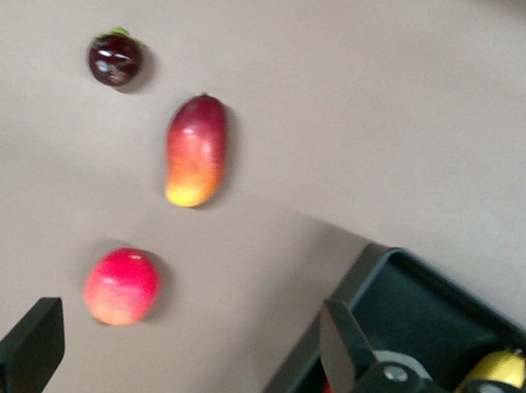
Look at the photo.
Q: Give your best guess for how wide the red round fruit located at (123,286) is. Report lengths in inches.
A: Maybe 3.0 in.
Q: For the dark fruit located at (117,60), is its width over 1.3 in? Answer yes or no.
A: yes
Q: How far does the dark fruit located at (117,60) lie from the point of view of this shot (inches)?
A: Looks like 18.7 in.
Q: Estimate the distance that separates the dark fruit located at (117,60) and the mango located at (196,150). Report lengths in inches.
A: Straight line: 5.3 in.
